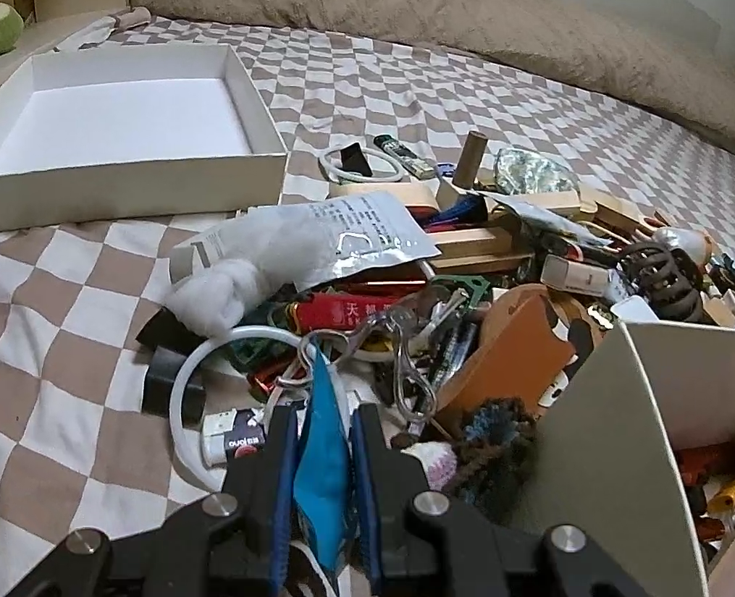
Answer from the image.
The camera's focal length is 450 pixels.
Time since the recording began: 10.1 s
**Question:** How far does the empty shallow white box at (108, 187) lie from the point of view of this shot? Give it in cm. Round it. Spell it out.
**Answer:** twenty-six centimetres

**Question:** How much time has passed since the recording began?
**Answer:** 10.1 seconds have passed since the recording began.

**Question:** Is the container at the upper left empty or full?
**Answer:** The container at the upper left is empty.

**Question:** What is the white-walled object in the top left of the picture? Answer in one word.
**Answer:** Box

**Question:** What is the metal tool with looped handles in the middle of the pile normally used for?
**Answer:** Cutting things

